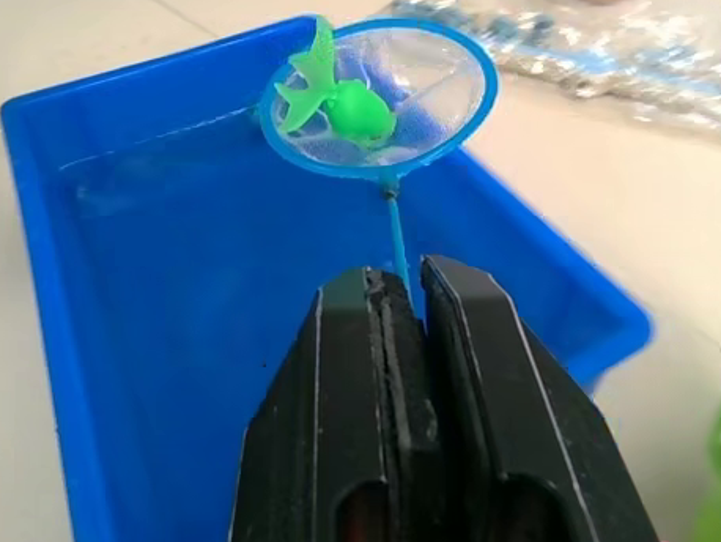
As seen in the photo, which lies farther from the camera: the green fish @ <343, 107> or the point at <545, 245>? point at <545, 245>
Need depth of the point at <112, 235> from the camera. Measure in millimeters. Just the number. 351
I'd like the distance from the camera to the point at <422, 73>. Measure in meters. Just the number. 0.180
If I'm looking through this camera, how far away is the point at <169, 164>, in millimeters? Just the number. 382
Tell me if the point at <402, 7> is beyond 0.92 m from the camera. nope
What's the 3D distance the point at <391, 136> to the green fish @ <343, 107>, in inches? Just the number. 0.7
